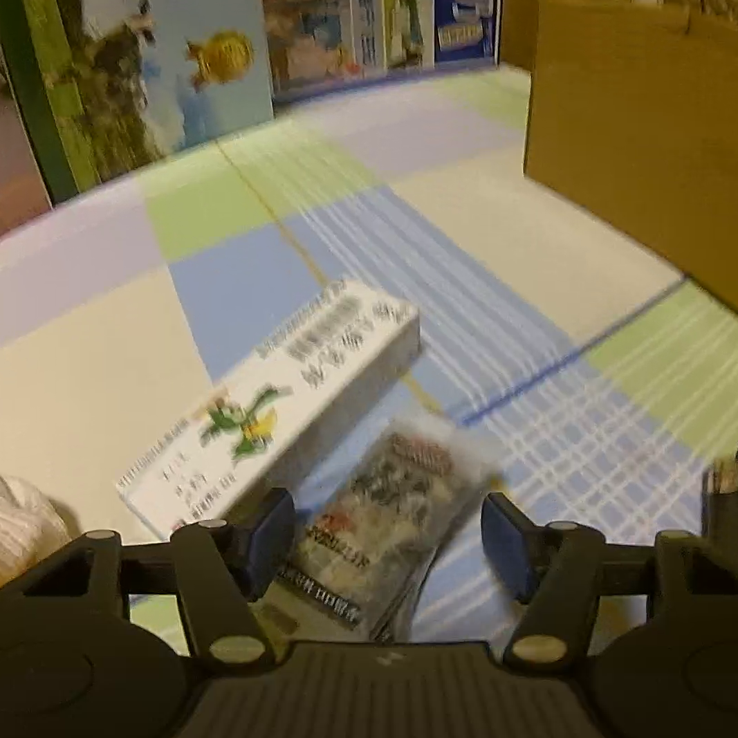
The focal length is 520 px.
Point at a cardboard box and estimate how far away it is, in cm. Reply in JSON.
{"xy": [292, 398], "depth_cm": 17.2}
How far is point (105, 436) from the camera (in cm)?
19.4
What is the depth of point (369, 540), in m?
0.145
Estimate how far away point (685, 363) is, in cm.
21.7
